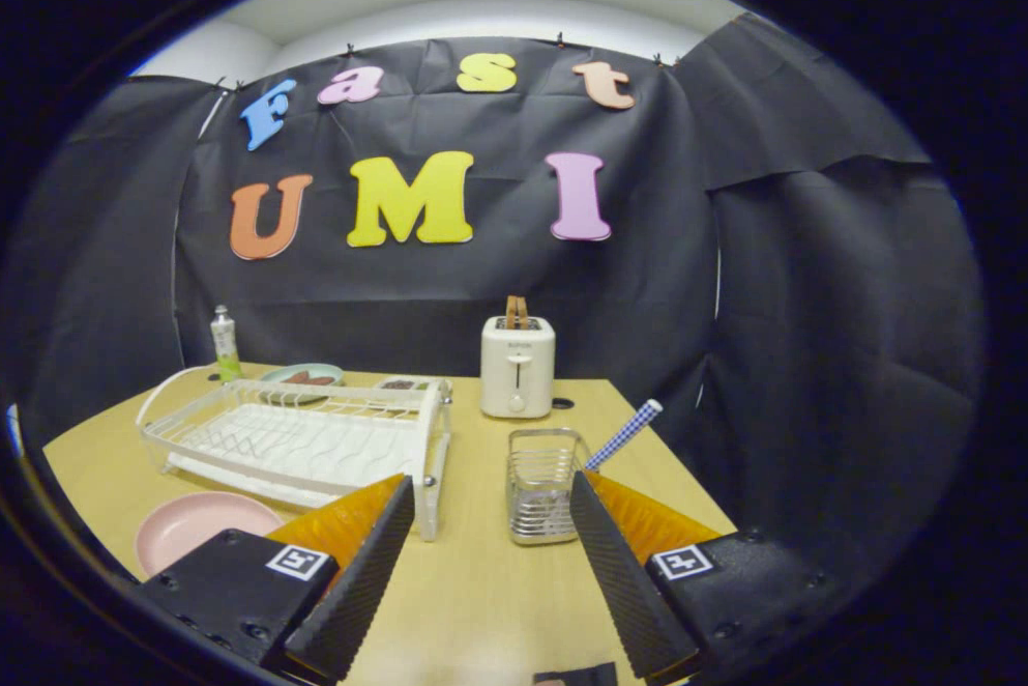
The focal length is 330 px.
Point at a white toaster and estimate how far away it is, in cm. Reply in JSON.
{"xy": [518, 367], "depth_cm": 50.4}
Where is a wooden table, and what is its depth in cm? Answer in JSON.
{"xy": [465, 591], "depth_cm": 19.5}
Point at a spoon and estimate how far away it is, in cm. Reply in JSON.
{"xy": [623, 434], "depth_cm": 22.3}
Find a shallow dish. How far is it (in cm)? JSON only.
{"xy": [302, 375], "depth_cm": 68.4}
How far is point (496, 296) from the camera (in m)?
0.829
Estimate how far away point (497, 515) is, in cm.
30.5
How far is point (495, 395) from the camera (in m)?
0.525
